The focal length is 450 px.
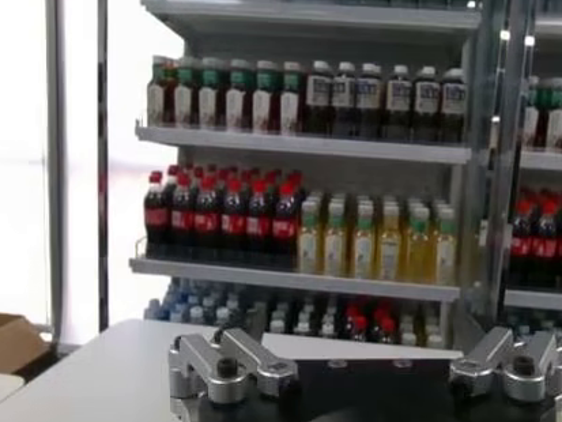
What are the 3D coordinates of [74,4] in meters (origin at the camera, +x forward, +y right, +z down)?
(1.866, -0.809, -0.814)

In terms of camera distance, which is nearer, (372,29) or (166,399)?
(166,399)

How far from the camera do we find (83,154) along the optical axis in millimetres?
1969

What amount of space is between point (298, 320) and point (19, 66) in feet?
5.144

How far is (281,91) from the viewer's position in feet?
3.986

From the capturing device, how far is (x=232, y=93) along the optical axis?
1211mm

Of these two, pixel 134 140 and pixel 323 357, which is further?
pixel 134 140

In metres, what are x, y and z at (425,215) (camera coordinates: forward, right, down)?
(1.137, 0.377, 0.012)

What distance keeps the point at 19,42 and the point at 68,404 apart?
73.87 inches

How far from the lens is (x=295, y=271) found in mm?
1211

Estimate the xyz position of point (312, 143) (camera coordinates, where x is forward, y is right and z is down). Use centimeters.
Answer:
(115.1, 8.3, -17.2)

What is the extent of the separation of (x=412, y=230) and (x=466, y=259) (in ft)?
0.500

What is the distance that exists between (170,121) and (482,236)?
868 millimetres

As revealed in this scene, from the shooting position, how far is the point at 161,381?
0.544 m

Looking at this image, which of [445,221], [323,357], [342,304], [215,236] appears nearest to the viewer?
[323,357]

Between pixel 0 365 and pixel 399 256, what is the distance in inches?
65.20

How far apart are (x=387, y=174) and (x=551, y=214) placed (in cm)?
53.1

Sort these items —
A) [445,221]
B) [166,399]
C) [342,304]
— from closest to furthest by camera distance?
[166,399], [445,221], [342,304]

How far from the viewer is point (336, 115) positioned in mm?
1176

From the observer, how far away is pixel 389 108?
1.149m

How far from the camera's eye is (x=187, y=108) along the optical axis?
1.239m

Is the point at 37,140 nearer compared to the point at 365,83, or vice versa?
the point at 365,83

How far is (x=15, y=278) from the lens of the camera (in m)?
2.115
